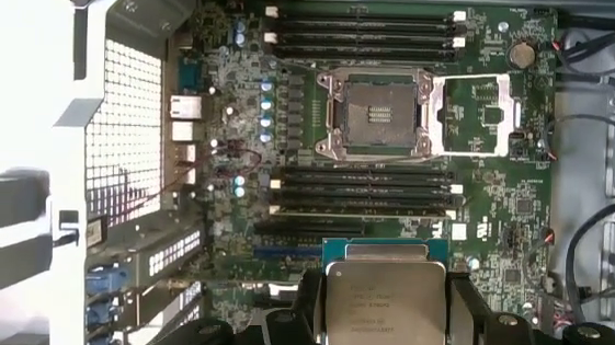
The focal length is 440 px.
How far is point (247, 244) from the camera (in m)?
0.362
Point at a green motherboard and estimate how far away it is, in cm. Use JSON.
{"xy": [368, 119], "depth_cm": 35.5}
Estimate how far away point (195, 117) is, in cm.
32.9
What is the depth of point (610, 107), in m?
0.371
